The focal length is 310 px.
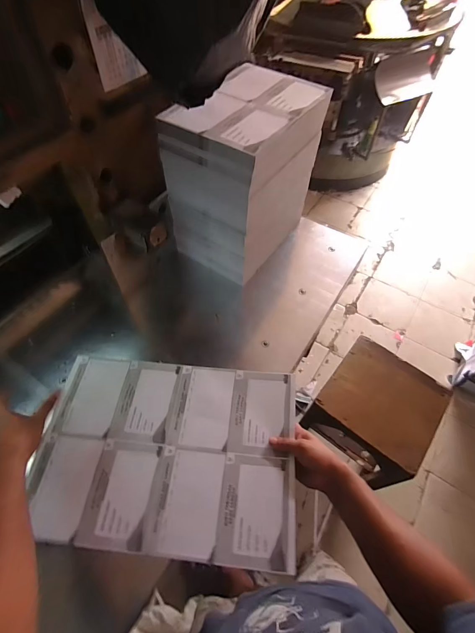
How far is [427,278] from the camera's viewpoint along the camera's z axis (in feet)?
6.352

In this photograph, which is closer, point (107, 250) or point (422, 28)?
point (107, 250)

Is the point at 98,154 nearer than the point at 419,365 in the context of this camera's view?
Yes

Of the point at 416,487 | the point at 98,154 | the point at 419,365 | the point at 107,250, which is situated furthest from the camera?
the point at 419,365

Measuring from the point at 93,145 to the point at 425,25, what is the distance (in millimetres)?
2145

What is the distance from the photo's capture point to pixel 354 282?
1870 millimetres

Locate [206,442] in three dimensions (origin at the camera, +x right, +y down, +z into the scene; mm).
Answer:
(-56, 224, 554)

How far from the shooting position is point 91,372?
0.627 m

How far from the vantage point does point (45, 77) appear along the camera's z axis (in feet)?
1.303

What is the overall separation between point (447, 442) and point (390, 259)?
1.101 m

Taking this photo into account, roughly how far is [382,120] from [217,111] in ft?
6.174

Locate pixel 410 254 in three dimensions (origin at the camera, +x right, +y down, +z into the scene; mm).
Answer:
(1120, -400, 2019)

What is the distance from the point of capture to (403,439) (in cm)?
80.2

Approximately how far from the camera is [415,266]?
198.8cm

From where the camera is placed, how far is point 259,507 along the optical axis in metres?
0.499

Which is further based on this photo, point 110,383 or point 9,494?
point 110,383

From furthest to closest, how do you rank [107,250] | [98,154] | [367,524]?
1. [107,250]
2. [98,154]
3. [367,524]

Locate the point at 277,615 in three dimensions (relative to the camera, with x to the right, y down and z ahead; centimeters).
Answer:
(4.5, 33.6, 35.0)

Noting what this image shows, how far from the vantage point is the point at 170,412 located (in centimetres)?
58.1

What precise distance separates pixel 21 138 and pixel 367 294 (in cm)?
174.8

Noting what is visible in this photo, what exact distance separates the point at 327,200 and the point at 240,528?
87.16 inches

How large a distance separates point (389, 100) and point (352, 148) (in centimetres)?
33.2

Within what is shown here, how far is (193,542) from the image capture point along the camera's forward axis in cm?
47.6
